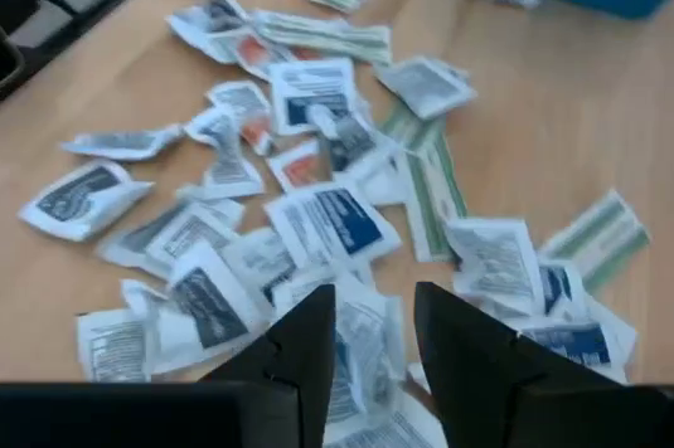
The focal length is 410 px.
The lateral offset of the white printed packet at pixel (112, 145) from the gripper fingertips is 5.2 in to the left.
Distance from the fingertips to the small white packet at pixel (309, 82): 7.2 in.
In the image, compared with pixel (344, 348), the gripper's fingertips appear higher.
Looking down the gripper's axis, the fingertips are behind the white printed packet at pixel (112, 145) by 4.9 in.
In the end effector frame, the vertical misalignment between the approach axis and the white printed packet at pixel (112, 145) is 0.8 in up.
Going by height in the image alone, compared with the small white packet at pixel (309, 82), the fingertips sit lower.
